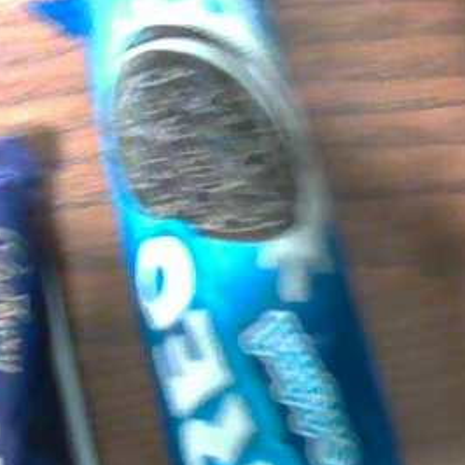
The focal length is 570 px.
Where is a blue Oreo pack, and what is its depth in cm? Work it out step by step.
Position in the image: (270, 397)
Edge pixels: (147, 339), (347, 283)
Size in the image = √((347 - 147)² + (339 - 283)²) = 208 px
Physical size ≈ 4.1 cm
Depth = focal length · physical size / size in the image = 570 · 4.1 / 208 = 11.2 cm
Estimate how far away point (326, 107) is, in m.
0.157
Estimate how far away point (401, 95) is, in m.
0.159
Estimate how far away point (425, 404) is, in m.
0.146
